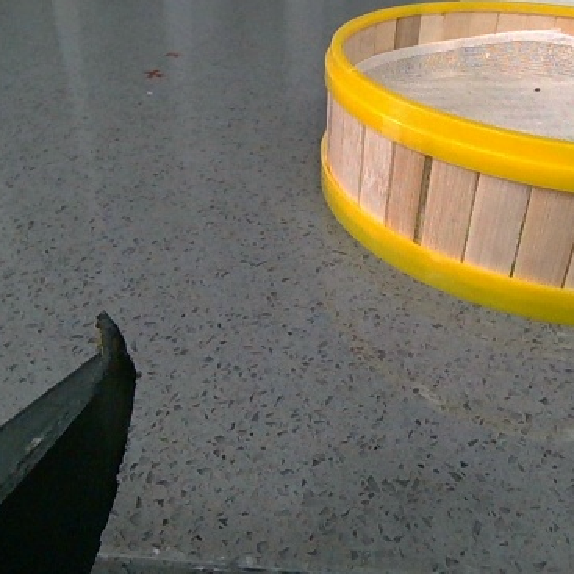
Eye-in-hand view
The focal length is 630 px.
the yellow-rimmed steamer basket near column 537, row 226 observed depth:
8.2 inches
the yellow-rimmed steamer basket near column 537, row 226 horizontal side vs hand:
right
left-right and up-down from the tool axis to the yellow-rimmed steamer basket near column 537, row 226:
right 2.3 inches, then down 1.3 inches
